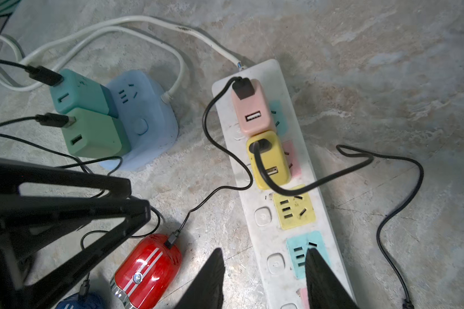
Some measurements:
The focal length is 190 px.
Should the hand be moved left or right to match up with the red shaver at 147,274?
Answer:
left
To aim the TCP right at the red shaver at 147,274, is that up or down in the image?
Answer:
down
Does the direction the gripper faces take it within 3 centimeters of the pink adapter at 251,108? Write 1 for yes and 0 for no.
Answer:
0
What depth does the camera see the red shaver at 147,274 at, in cm?
Answer:
19.8 centimeters
